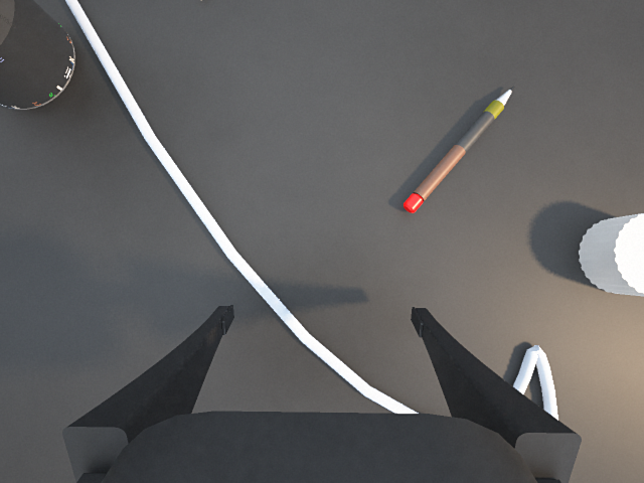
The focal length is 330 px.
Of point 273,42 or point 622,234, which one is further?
point 273,42

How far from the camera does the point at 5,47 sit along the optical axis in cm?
14.1

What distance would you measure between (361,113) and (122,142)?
128 millimetres

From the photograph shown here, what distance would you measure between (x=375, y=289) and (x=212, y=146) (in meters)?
0.11

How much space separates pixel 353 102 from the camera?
0.585 feet

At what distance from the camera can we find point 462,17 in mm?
182

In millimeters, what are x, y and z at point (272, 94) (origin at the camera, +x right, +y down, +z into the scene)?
(-27, -79, 178)

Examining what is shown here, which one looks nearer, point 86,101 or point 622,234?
point 622,234

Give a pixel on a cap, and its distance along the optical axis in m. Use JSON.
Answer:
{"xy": [615, 255], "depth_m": 0.152}

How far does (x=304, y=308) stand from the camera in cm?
17.0

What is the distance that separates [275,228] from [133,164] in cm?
8.3

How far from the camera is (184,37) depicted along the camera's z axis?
0.593ft

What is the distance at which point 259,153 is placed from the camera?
0.578 ft

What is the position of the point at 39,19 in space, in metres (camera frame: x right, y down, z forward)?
(-0.131, -0.103, 0.154)

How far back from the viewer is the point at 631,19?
0.597 feet

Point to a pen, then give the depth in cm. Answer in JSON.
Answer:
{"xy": [456, 153], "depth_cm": 16.9}

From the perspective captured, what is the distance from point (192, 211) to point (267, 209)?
0.128 feet

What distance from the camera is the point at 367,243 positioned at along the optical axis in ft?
0.57
